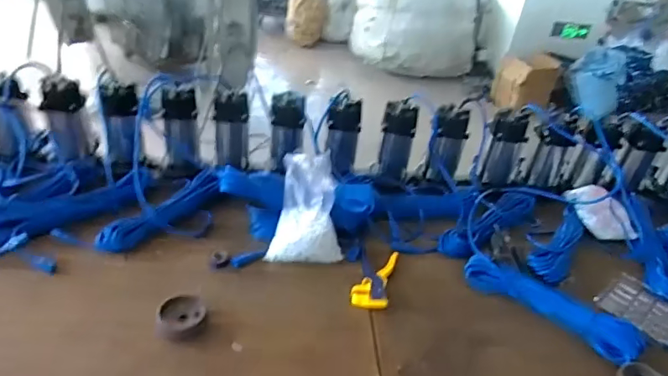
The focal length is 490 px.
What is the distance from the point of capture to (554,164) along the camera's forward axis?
4.523 feet

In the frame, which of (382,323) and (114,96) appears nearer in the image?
(382,323)

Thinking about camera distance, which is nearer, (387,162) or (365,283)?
(365,283)

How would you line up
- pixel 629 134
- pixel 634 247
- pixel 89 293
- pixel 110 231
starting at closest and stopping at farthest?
pixel 89 293 < pixel 110 231 < pixel 634 247 < pixel 629 134

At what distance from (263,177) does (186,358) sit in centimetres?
54.7

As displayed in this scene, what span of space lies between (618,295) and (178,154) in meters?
1.111

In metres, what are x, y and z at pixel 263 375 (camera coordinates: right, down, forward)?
(-0.122, 0.322, 0.839)

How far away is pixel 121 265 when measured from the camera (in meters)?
0.989

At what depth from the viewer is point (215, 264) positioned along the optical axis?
41.03 inches

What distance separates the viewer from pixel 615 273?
1165 mm

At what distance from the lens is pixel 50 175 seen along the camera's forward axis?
1.161m

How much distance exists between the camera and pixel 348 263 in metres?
1.095

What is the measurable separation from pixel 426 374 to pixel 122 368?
50.0 cm

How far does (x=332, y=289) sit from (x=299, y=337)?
146mm

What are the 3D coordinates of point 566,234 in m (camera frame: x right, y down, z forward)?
(0.575, 0.115, 1.211)

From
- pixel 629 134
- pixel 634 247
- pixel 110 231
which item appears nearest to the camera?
pixel 110 231

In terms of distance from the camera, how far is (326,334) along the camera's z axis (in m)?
0.915

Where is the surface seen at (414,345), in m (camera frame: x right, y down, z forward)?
(0.150, 0.291, 0.904)

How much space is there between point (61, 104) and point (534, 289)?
1179mm

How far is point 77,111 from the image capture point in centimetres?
125.4

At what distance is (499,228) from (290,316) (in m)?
0.576

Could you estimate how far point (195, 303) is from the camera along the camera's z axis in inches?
36.40

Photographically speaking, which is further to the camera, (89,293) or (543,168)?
(543,168)
